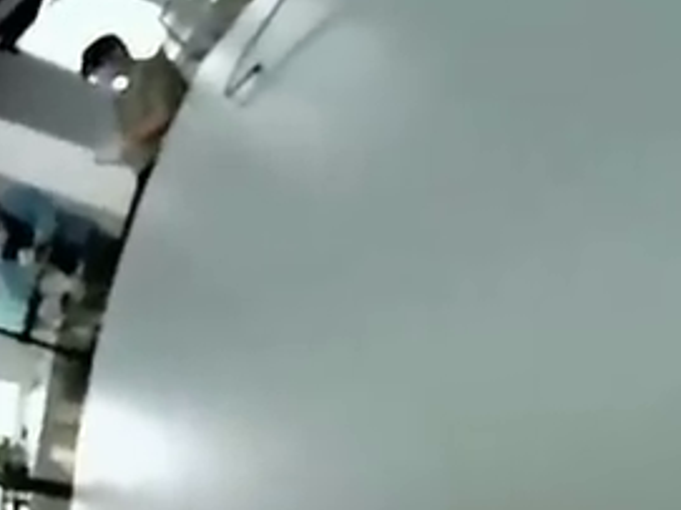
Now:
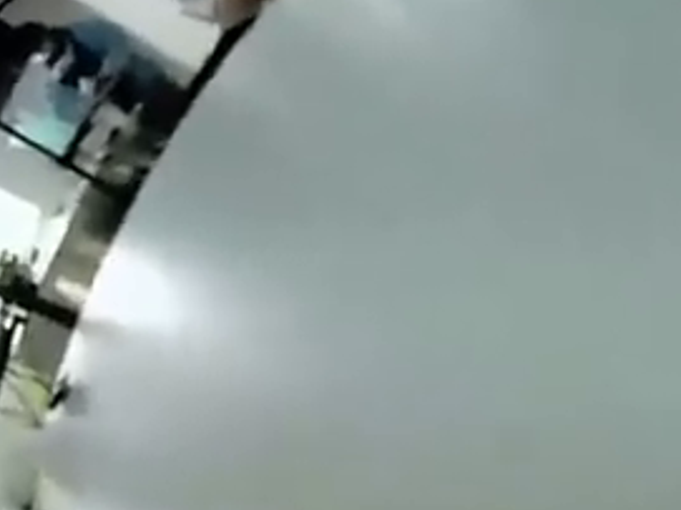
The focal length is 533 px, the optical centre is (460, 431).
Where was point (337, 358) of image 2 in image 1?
[272, 474]
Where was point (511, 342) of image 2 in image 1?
[390, 424]
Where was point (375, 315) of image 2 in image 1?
[290, 429]
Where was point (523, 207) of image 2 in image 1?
[377, 296]
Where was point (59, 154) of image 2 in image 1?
[17, 332]
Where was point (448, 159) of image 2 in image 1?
[316, 268]
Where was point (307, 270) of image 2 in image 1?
[235, 401]
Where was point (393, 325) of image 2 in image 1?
[304, 434]
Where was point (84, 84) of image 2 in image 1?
[23, 255]
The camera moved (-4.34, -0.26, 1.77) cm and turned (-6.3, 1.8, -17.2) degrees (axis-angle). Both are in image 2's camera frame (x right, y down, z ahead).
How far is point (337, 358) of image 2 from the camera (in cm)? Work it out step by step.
Same point in image 1: (272, 474)
Lens distortion: too large to triangulate
Depth ≈ 22.4 cm
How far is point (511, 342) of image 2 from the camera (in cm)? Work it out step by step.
Same point in image 1: (390, 424)
Lens distortion: small
Without the rotation = (390, 424) rotated by (6.3, -1.8, 17.2) degrees = (386, 342)
Shift in x = 386 − 511 = -125 px
Pixels from centre = 386 − 460 = -74 px
Depth = (focal length × move right − pixels from centre × move ahead) / shift = (533 × (-4.34) − (-74) × 1.77) / (-125) = (-2313.22 − (-130.98)) / (-125) = -2182.24 / (-125) = 17.5 cm
